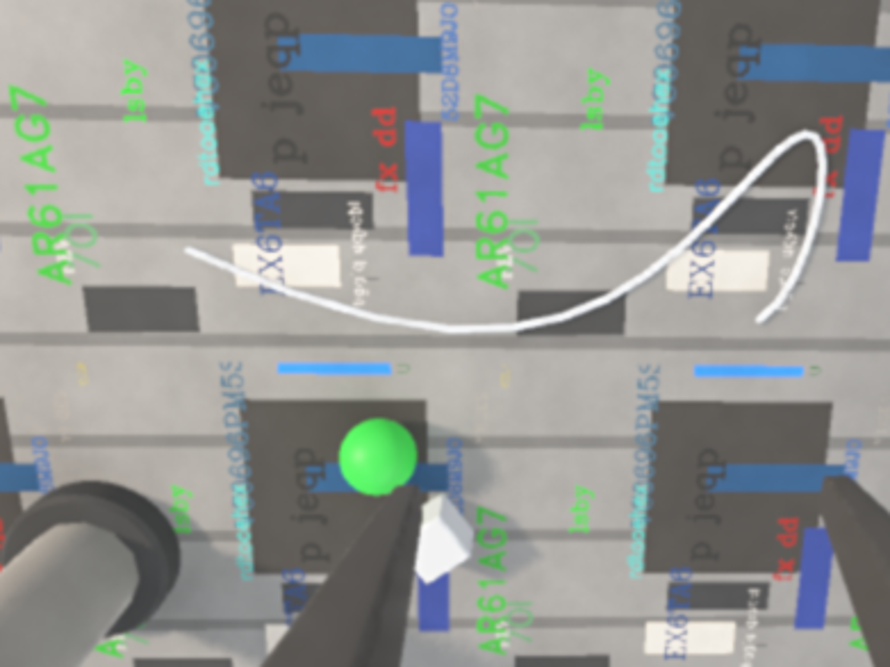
Query: How would the gripper need to translate, in its own coordinates, for its tips to touch the cube?
Result: 7.0 centimeters left / 21.2 centimeters down / 19.9 centimeters forward
Query: Is the gripper currently to the right of the ball, so that it must move left?
Result: yes
Query: How far must the jaws travel forward to reach the level of the ball?
Result: 20.3 centimeters
Query: How far does the hand have to reach forward to get level with pixel (108, 126)?
Result: 27.7 centimeters
Query: What's the lateral misalignment of pixel (834, 208) relative to the jaws?
Result: 13.7 centimeters right
Query: how far in front of the tool tip is pixel (834, 208), along the approach
Result: 27.9 centimeters
